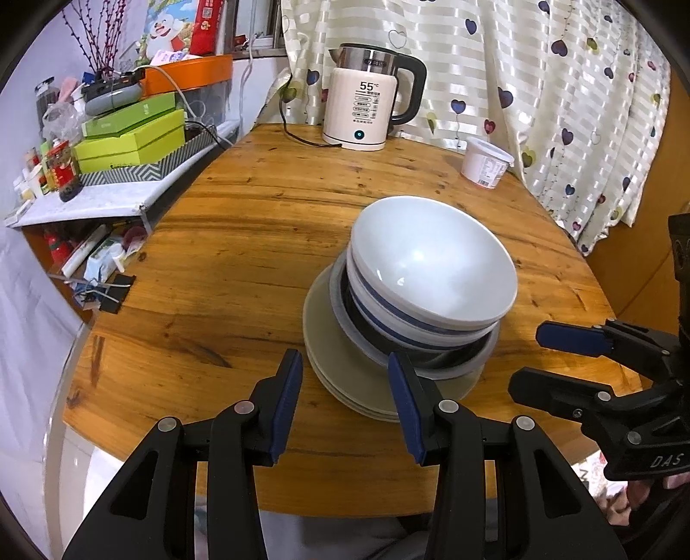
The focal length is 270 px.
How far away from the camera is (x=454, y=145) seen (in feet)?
2.205

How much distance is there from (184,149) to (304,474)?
553 mm

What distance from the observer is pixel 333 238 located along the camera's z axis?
0.301 metres

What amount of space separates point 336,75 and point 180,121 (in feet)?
1.096

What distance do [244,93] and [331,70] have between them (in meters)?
0.278

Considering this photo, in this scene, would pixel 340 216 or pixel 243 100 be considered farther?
pixel 243 100

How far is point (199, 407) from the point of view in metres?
0.163

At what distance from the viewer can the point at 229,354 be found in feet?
0.641

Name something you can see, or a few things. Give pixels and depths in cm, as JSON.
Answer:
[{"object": "blue-banded bowl", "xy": [388, 319], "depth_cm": 13.2}, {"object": "plain white bowl", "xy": [431, 267], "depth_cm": 19.5}, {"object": "round wooden table", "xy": [242, 241], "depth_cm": 28.1}, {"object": "electric kettle", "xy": [371, 113], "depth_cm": 44.9}, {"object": "grey-rimmed dark dish", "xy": [440, 366], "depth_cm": 15.8}, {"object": "white tub", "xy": [486, 163], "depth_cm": 44.5}]

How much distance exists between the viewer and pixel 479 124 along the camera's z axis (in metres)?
0.608

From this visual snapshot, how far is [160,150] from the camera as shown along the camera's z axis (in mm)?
373

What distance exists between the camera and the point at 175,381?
0.563 feet

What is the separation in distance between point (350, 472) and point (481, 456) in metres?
0.131

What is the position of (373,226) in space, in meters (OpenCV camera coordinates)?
(0.020, -0.041, 0.172)

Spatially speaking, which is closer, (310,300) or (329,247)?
(310,300)

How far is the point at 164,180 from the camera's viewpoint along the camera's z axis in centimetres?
37.0

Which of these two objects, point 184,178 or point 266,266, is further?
point 184,178

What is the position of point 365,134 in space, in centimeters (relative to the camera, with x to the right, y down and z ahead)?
(4.6, -32.1, 48.3)
